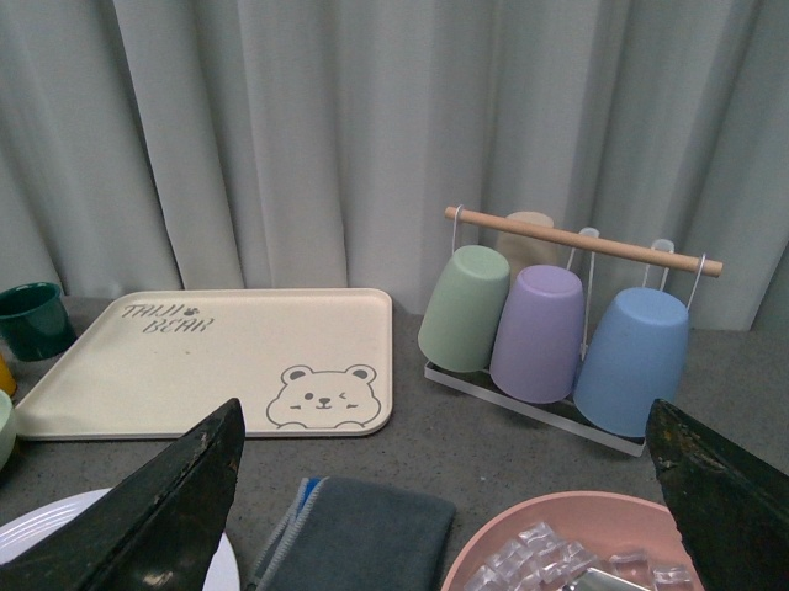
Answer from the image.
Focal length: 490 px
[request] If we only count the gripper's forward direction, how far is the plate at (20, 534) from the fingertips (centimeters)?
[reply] 14.4
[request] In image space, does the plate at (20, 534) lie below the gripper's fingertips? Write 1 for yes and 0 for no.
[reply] 1
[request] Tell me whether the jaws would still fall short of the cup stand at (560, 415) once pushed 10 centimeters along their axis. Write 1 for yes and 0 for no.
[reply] 1
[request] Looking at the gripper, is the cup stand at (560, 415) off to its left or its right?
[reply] right
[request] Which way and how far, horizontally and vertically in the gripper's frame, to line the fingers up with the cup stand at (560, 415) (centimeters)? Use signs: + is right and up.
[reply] (15.0, -26.1)
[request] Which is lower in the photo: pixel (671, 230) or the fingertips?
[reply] the fingertips
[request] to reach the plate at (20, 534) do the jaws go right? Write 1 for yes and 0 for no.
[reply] 0
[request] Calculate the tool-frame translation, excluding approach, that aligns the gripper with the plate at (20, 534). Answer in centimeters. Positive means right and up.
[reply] (-28.0, -25.3)
